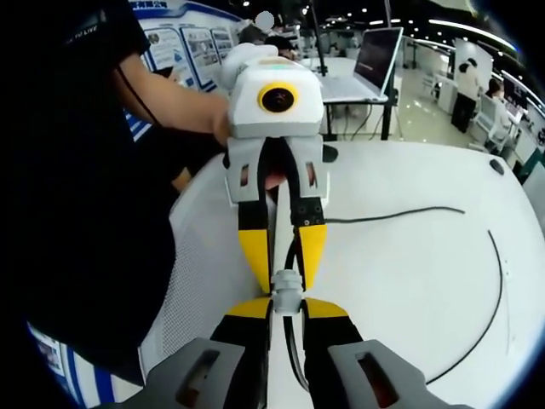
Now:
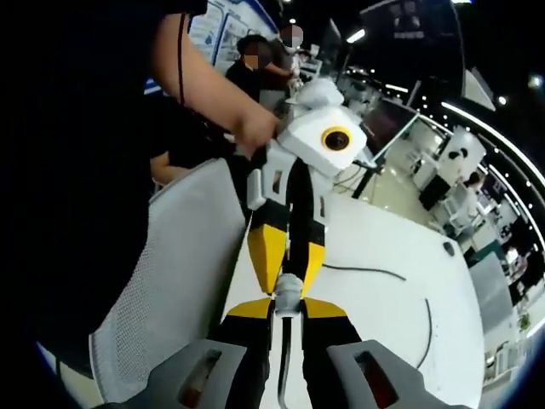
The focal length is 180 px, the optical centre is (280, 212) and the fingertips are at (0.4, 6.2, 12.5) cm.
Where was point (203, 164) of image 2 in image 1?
[204, 168]
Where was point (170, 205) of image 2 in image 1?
[190, 212]
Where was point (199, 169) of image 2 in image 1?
[201, 173]
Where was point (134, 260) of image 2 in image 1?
[171, 269]
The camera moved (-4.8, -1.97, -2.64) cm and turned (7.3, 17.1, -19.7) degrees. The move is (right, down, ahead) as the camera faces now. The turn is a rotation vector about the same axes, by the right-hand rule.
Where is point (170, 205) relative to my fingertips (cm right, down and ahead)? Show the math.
Match in image 1: (190, 212)
Lens distortion: noticeable, but triangulation still works here
With the camera's turn undone = (190, 212) rotated by (-7.3, -17.1, 19.7) degrees = (113, 189)
Shift in x = 113 - 170 = -57 px
Pixels from centre = 113 - 280 = -167 px
Depth = (focal length · move right - pixels from centre · move ahead) / shift = (180 · (-4.8) - (-167) · (-2.64)) / (-57) = (-864 - 440.88) / (-57) = -1304.88 / (-57) = 22.9 cm
Right of the camera ≈ -16.1 cm
Down from the camera ≈ -1.0 cm
Offset = (right, down, depth) - fingertips = (-16.1, -1.0, 22.9) - (0.4, 6.2, 12.5) = (-16.5, -7.2, 10.4) cm
Would the fingertips close on that exact spot? no
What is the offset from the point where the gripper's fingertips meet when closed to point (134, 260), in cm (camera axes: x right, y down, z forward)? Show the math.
Match in image 1: (171, 269)
Lens distortion: noticeable, but triangulation still works here
With the camera's turn undone = (171, 269) rotated by (-7.3, -17.1, 19.7) degrees = (46, 250)
Shift in x = 46 - 134 = -88 px
Pixels from centre = 46 - 280 = -234 px
Depth = (focal length · move right - pixels from centre · move ahead) / shift = (180 · (-4.8) - (-234) · (-2.64)) / (-88) = (-864 - 617.76) / (-88) = -1481.76 / (-88) = 16.8 cm
Right of the camera ≈ -18.6 cm
Down from the camera ≈ 6.1 cm
Offset = (right, down, depth) - fingertips = (-18.6, 6.1, 16.8) - (0.4, 6.2, 12.5) = (-19.0, -0.1, 4.3) cm
Would the fingertips close on that exact spot? no
